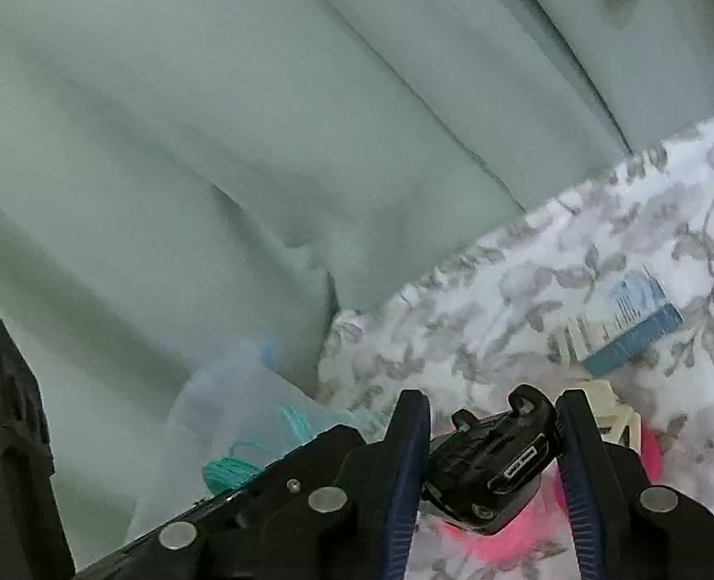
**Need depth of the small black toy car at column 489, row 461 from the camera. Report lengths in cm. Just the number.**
11.1

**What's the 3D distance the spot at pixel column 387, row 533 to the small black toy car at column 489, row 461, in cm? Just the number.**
4.3

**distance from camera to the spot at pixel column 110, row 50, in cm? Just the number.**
37.9

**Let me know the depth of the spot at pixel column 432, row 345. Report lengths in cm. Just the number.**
48.6

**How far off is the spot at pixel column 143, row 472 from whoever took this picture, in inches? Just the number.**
20.5

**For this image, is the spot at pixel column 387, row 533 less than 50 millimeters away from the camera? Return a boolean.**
false

